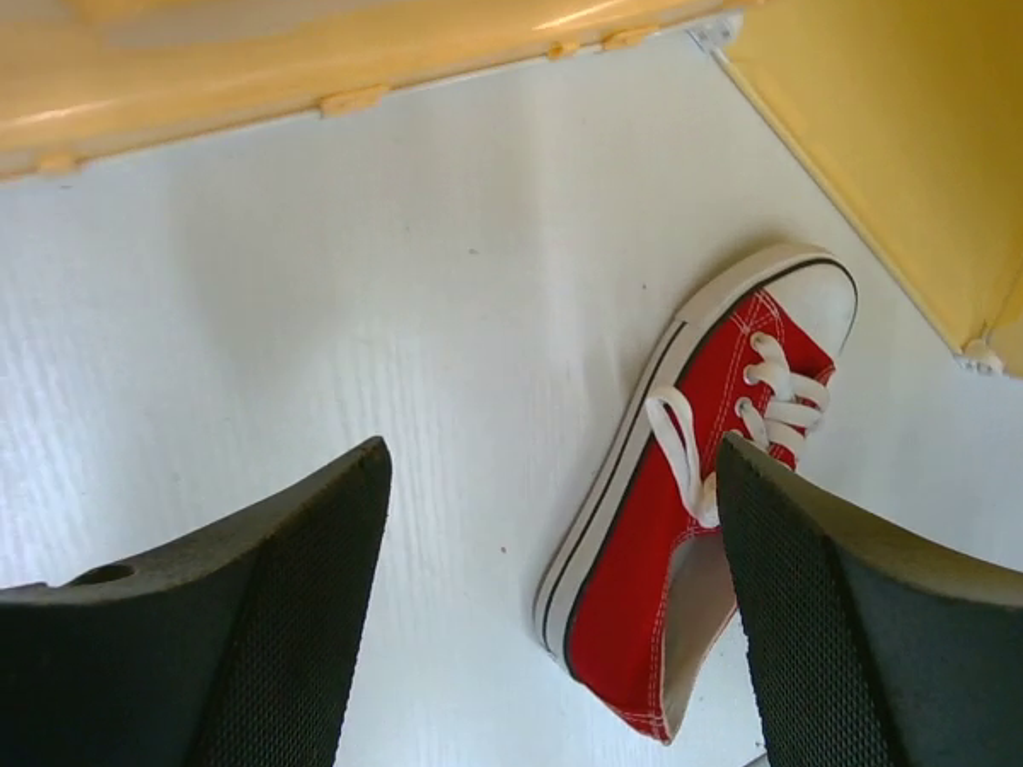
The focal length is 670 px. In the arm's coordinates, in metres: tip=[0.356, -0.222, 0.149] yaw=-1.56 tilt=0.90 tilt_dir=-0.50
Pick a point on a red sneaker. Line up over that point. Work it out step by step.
Red sneaker: at (635, 602)
Where the gripper would land: (371, 376)
Error right in the picture ≈ 0.100 m
Error up in the picture ≈ -0.104 m
Picture right, in the arm's axes = (cos(yaw), sin(yaw)) = (cos(-1.56), sin(-1.56)) = (0.011, -1.000)
Picture up, in the arm's axes = (-sin(yaw), cos(yaw)) = (1.000, 0.011)
Move = error right × picture right + error up × picture up = 0.100 × (0.011, -1.000) + (-0.104) × (1.000, 0.011) = (-0.103, -0.101) m
Goal = tip + move = (0.356, -0.222) + (-0.103, -0.101) = (0.253, -0.323) m
Length of the move = √((-0.103)² + (-0.101)²) = 0.144 m
Already lined up (within 0.02 m)? 0.144 ≥ 0.02, so no
